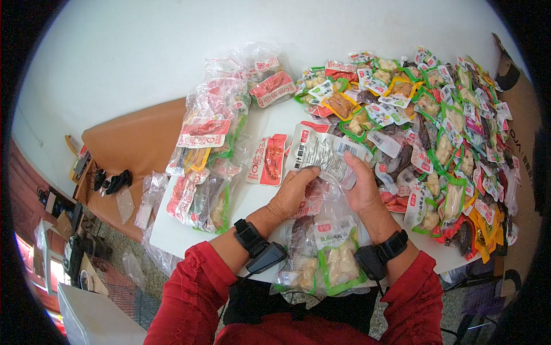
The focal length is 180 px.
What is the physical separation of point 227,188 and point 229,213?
2.03 inches

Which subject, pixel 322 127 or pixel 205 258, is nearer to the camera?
pixel 205 258

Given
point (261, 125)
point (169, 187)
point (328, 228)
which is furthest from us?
point (261, 125)

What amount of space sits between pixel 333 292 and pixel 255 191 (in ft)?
0.851

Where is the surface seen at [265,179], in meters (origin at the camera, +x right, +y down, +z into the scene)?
(-0.028, 0.015, 0.384)

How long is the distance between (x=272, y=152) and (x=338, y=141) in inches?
6.45

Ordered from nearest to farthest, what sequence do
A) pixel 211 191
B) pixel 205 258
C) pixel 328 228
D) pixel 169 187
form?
pixel 205 258 < pixel 328 228 < pixel 211 191 < pixel 169 187

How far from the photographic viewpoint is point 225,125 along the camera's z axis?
37.6 cm

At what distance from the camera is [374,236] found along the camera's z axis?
0.869ft

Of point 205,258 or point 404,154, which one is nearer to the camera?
point 205,258

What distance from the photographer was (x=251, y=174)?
39.0cm

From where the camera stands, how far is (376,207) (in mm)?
260

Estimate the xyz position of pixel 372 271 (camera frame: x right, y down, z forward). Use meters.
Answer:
(0.164, 0.172, 0.239)

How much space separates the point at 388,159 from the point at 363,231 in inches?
6.63

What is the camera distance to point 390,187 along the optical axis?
12.42 inches

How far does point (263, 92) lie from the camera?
48.2 cm

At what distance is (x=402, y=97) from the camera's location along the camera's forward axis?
1.092 feet

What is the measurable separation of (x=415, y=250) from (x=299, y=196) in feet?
0.770

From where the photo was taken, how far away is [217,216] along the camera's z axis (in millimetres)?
341

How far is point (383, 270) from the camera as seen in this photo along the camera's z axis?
0.750 ft

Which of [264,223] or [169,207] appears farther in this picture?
[169,207]

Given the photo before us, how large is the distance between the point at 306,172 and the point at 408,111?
325mm

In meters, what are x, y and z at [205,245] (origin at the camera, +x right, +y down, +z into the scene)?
(-0.123, 0.124, 0.264)
